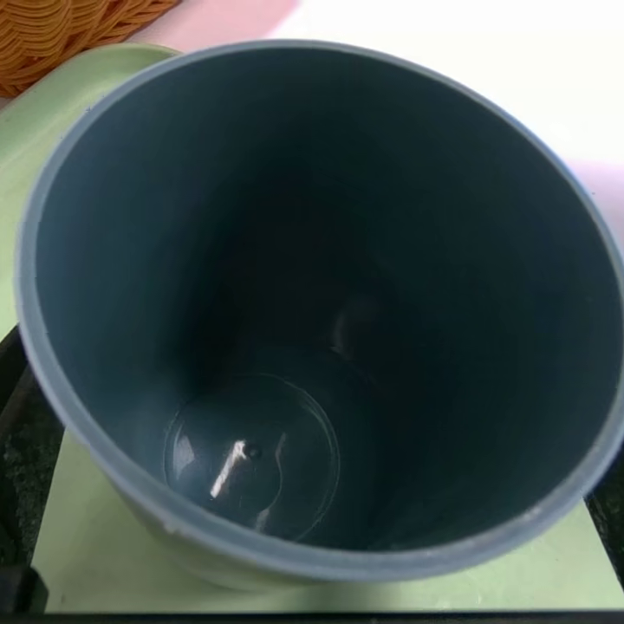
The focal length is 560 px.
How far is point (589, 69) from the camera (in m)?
0.263
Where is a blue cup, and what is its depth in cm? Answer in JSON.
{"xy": [308, 261], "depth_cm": 12.0}
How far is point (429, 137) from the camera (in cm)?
8.7
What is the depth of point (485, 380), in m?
0.094
